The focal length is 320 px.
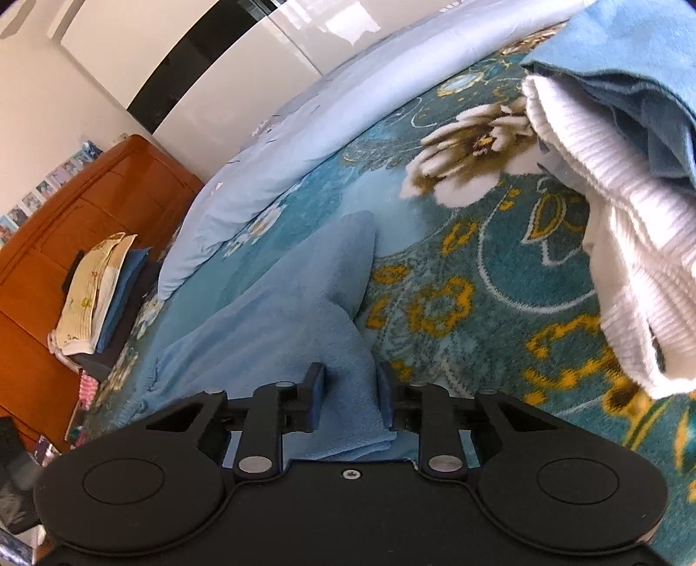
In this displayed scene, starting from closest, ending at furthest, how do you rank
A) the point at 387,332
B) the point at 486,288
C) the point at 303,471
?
the point at 303,471, the point at 486,288, the point at 387,332

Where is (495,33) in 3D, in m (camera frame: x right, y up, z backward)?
(0.209, 0.380, -0.332)

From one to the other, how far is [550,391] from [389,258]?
13.9 centimetres

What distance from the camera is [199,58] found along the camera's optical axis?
54.54 inches

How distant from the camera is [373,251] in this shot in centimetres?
22.9

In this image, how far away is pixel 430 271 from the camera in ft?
0.606

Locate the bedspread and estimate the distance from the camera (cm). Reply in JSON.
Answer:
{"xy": [457, 283], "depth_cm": 16.7}

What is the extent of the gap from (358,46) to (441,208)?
1.782 meters

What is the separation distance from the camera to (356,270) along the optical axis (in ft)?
0.701

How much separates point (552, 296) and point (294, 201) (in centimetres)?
40.2

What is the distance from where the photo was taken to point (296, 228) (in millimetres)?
379

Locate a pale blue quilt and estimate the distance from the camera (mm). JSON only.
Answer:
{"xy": [305, 131], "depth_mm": 471}

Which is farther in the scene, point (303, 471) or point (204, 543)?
point (303, 471)

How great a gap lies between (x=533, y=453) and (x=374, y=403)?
0.074 metres

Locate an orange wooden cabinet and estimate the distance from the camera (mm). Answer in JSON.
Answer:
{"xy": [87, 209], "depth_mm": 1002}

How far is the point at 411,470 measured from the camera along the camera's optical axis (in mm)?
56

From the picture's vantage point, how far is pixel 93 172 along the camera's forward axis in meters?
1.096

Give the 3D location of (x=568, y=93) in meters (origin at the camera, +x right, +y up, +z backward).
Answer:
(0.087, 0.080, -0.092)

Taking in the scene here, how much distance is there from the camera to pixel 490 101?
266 millimetres

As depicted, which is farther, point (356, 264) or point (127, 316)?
point (127, 316)
